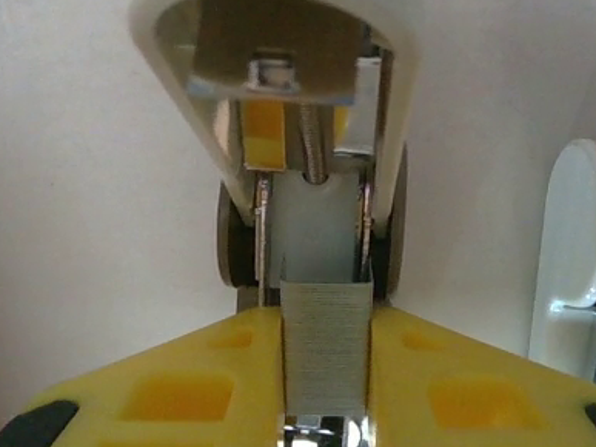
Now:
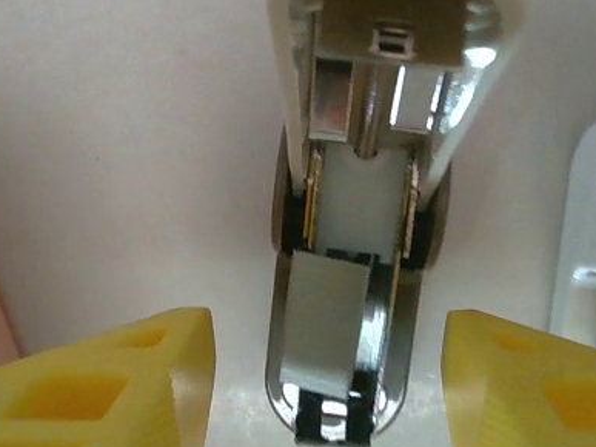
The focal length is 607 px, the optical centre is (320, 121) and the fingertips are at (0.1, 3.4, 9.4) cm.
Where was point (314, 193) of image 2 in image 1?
[262, 223]
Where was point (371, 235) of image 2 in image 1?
[329, 264]
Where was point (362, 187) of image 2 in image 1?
[315, 214]
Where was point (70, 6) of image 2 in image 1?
[19, 26]
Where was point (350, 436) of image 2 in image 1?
out of view
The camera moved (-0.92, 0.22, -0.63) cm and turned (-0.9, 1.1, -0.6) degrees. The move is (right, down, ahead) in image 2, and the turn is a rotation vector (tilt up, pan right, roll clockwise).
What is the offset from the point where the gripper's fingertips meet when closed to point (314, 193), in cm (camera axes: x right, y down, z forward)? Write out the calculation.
Same point in image 1: (262, 223)
Lens distortion: small
With the camera's turn undone = (262, 223) rotated by (0.9, -1.1, 0.6) degrees = (249, 213)
Disparity in x = 249 − 314 = -65 px
Pixels from centre = 249 − 320 = -71 px
Depth = (focal length × move right − pixels from centre × move ahead) / disparity = (607 × (-0.92) − (-71) × (-0.63)) / (-65) = (-558.44 − 44.73) / (-65) = -603.17 / (-65) = 9.3 cm
Right of the camera = (x − centre x) × depth / focal length = (314 − 320) × 9.3 / 607 = -0.1 cm
Down from the camera = (y − centre y) × depth / focal length = (193 − 121) × 9.3 / 607 = 1.1 cm
From the fingertips = (right, down, depth) − fingertips = (-0.1, 1.1, 9.3) − (0.1, 3.4, 9.4) = (-0.2, -2.3, -0.1) cm
Between the fingers? no
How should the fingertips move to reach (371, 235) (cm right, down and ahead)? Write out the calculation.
Same point in image 1: (329, 264)
Lens distortion: small
With the camera's turn undone = (329, 264) rotated by (0.9, -1.1, 0.6) degrees = (316, 254)
Disparity in x = 316 − 371 = -55 px
Pixels from centre = 316 − 320 = -4 px
Depth = (focal length × move right − pixels from centre × move ahead) / disparity = (607 × (-0.92) − (-4) × (-0.63)) / (-55) = (-558.44 − 2.52) / (-55) = -560.96 / (-55) = 10.2 cm
Right of the camera = (x − centre x) × depth / focal length = (371 − 320) × 10.2 / 607 = 0.9 cm
Down from the camera = (y − centre y) × depth / focal length = (235 − 121) × 10.2 / 607 = 1.9 cm
From the fingertips = (right, down, depth) − fingertips = (0.9, 1.9, 10.2) − (0.1, 3.4, 9.4) = (0.8, -1.5, 0.8) cm
Between the fingers? maybe
